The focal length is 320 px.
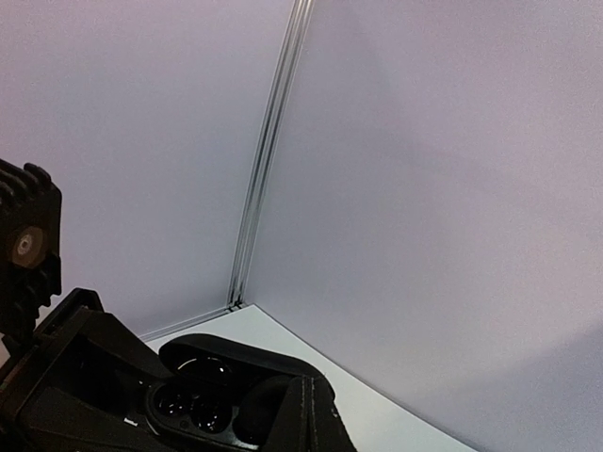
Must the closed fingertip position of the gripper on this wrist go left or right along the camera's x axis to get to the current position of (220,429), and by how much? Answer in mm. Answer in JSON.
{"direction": "left", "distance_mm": 29}

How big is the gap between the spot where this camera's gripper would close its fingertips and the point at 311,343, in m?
0.691

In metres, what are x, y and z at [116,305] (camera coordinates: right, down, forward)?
(-0.393, 0.169, 0.586)

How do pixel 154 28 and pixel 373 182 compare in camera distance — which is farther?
pixel 373 182

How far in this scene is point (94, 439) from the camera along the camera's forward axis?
0.249 feet

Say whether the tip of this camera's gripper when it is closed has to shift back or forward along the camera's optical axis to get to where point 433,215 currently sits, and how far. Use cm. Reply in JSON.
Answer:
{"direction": "forward", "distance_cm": 44.2}

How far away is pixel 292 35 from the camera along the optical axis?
0.650 m

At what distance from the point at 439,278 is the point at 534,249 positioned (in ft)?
0.593

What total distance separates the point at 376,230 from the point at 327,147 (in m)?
0.199

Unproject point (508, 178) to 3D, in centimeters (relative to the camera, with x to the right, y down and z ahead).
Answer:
(33.5, -7.7, 44.7)

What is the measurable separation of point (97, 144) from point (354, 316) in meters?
0.598

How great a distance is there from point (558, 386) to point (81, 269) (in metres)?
0.907

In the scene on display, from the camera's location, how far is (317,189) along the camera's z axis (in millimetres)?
680

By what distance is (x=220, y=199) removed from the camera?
0.717 meters

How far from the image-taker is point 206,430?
0.091m

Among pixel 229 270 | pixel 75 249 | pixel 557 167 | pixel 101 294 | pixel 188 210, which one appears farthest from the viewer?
pixel 229 270

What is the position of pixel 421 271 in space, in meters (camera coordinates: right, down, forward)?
(0.218, 0.085, 0.560)

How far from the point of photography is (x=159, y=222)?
611 mm

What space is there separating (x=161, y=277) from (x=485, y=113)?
718 mm

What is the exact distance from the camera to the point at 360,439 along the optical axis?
0.503 metres

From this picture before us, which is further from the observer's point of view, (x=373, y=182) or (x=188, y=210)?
(x=188, y=210)

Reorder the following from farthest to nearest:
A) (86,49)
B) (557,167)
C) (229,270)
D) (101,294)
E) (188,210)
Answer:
(229,270), (188,210), (101,294), (557,167), (86,49)

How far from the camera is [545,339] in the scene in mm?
422

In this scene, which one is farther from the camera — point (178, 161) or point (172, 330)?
point (172, 330)

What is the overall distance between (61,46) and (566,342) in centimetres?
93.9

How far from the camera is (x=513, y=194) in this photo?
0.445m

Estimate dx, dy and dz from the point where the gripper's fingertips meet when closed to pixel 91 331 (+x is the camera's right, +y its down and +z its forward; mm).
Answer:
(-94, -6, 22)
